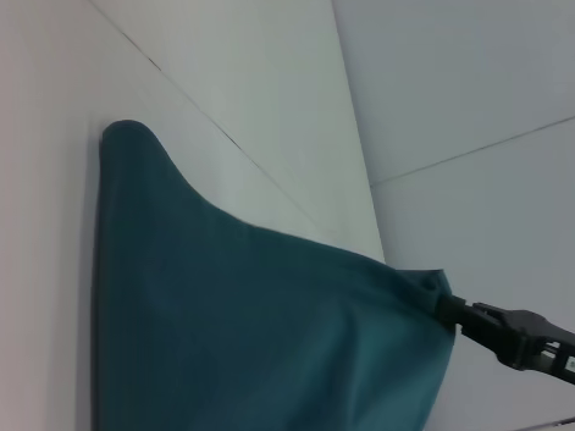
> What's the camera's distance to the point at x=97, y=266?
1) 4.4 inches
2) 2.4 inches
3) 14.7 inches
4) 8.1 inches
3
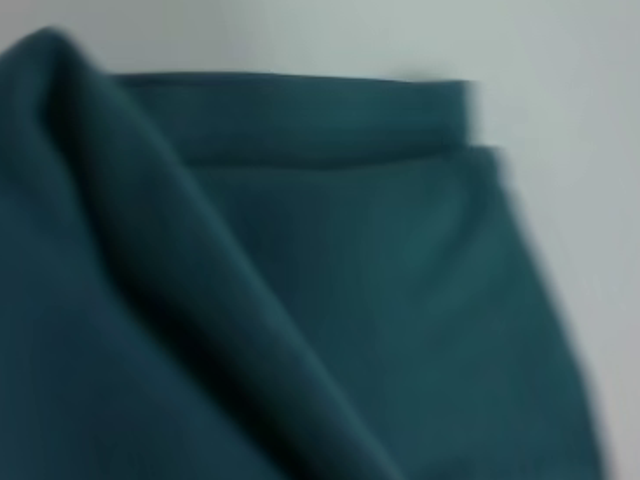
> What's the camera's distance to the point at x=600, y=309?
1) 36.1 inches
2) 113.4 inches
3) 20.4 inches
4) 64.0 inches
3
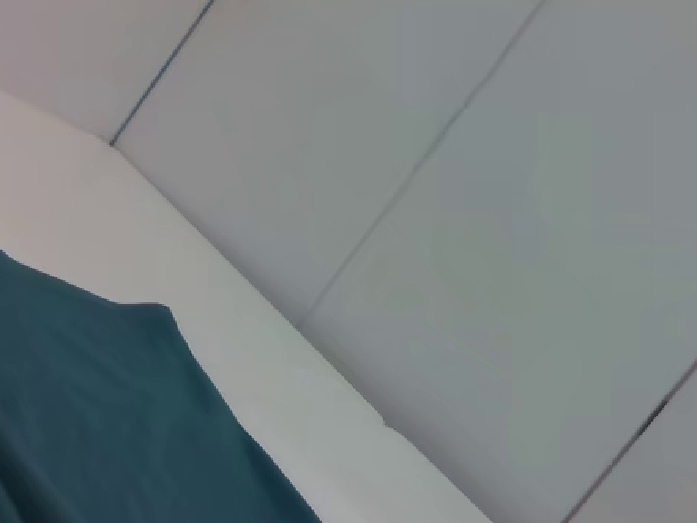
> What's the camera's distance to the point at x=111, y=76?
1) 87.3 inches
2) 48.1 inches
2
